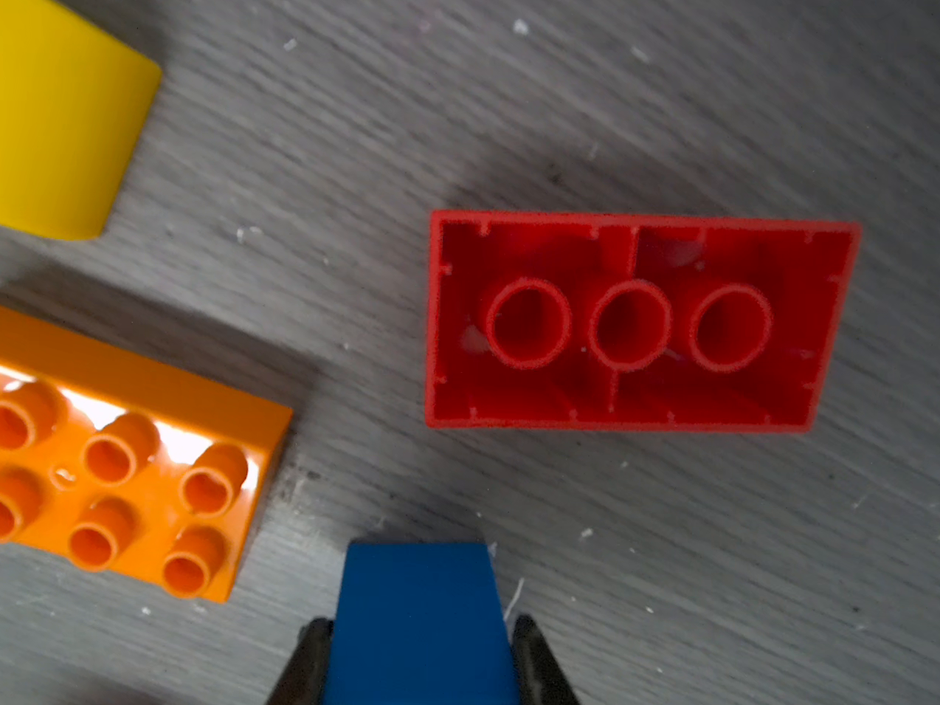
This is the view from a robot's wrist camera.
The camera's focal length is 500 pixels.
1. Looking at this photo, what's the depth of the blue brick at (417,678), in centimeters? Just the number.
8.0
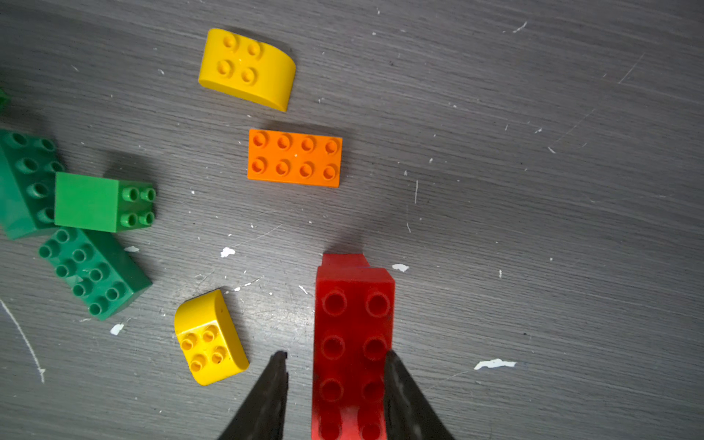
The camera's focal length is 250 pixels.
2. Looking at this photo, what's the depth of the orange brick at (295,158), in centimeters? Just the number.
16.4
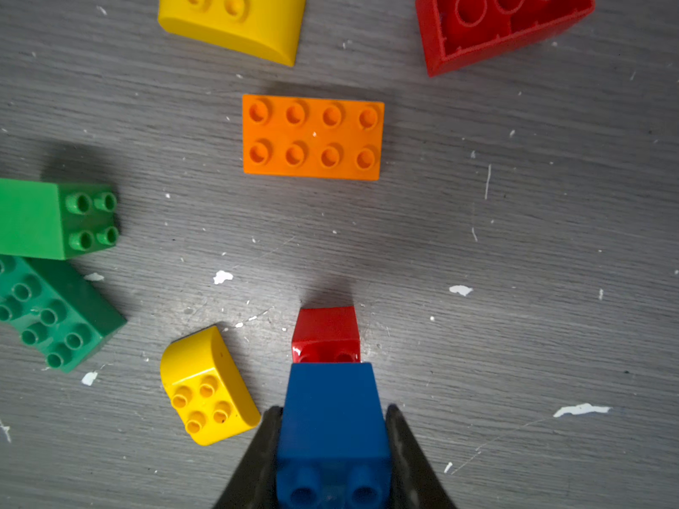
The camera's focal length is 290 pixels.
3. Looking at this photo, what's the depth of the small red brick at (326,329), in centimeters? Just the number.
13.8
